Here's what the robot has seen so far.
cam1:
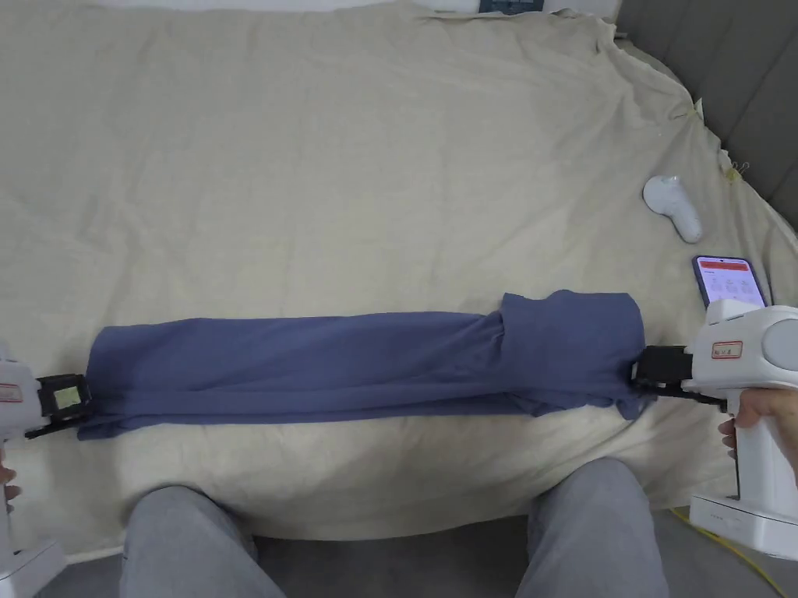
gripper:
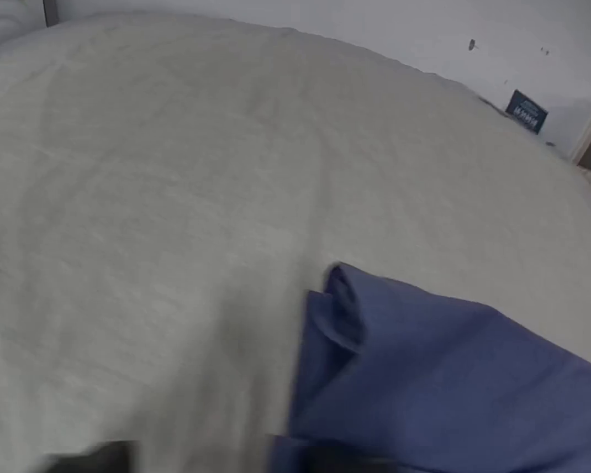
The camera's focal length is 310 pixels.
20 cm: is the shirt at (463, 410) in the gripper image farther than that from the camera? No
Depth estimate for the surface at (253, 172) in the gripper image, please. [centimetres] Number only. 23.0
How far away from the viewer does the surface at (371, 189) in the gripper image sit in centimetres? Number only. 25.7
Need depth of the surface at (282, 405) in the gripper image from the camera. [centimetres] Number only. 12.5
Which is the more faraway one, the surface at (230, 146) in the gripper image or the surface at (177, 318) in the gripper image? surface at (230, 146) in the gripper image
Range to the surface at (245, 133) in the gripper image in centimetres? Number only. 26.8
